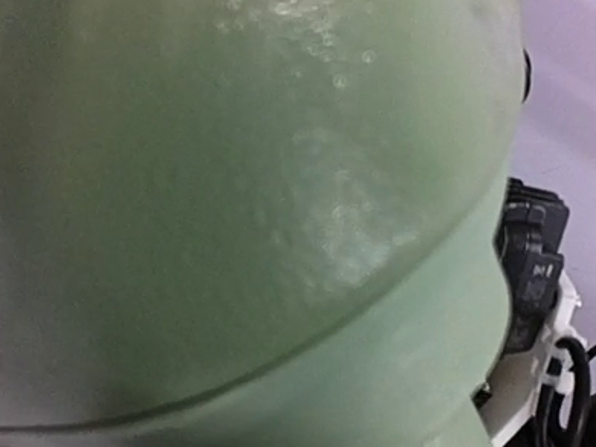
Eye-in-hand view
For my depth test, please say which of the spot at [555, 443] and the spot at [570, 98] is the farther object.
spot at [570, 98]
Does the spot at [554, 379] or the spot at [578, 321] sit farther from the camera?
spot at [578, 321]
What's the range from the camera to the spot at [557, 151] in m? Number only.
0.510
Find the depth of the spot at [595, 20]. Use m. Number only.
0.470
